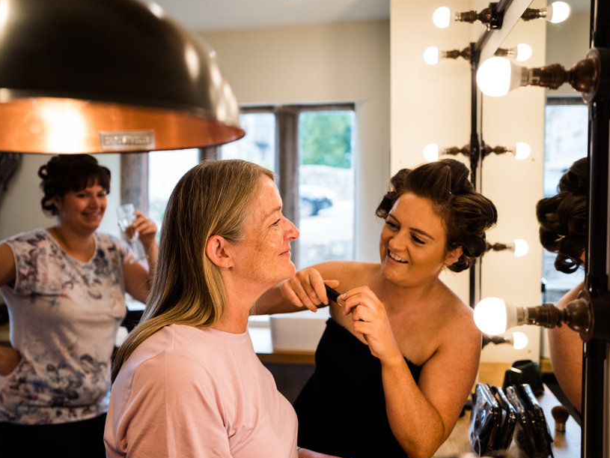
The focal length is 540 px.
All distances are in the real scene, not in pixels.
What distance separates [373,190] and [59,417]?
251 centimetres

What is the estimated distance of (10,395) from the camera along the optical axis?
1.85 meters

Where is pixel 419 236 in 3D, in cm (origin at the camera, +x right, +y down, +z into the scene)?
(28, 2, 133)

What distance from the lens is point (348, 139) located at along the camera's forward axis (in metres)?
4.05

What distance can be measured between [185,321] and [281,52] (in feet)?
10.4

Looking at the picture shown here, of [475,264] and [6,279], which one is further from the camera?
[475,264]

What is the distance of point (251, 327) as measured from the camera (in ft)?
13.2

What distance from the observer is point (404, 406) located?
3.76 ft

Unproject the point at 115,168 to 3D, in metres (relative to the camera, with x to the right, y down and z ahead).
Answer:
(-1.47, -0.47, 4.22)

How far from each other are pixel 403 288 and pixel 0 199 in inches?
137

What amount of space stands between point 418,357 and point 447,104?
78.5 inches

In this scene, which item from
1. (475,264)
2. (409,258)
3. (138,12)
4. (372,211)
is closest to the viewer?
(138,12)

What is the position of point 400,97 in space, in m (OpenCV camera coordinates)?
(0.54, -0.74, 3.04)

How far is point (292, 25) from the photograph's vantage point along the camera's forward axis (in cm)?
384

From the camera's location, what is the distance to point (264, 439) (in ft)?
3.52

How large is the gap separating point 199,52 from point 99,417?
5.70 feet

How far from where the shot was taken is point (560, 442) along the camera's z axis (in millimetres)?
1015

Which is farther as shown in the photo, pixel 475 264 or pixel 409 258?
pixel 475 264

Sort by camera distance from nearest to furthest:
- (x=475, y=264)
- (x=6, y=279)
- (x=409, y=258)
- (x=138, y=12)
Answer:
(x=138, y=12) → (x=409, y=258) → (x=6, y=279) → (x=475, y=264)

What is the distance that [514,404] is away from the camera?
1216mm

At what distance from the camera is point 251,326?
13.4 feet

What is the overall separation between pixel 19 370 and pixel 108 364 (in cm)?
30
